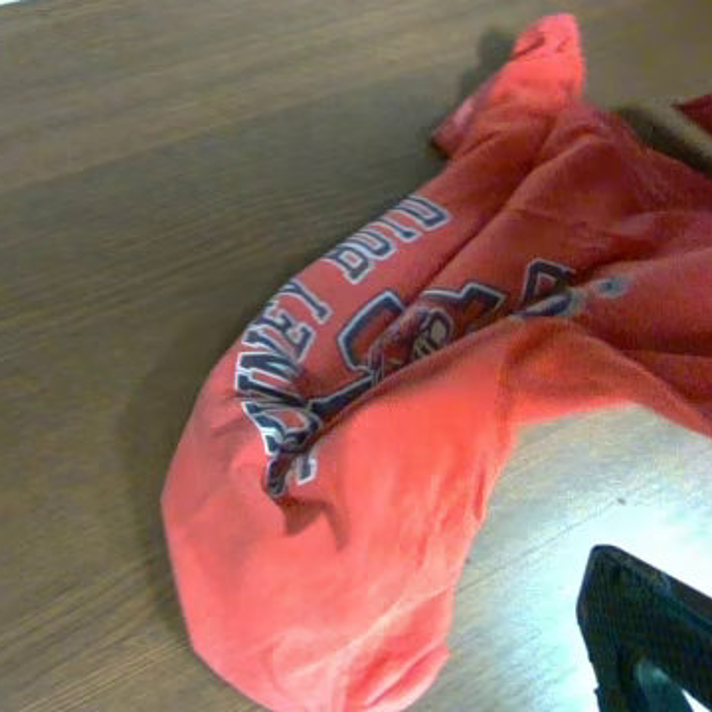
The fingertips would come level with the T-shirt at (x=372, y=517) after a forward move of 0.167 m.
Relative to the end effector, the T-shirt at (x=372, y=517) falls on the right.
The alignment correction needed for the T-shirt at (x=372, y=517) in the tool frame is 0.046 m right and 0.128 m down.
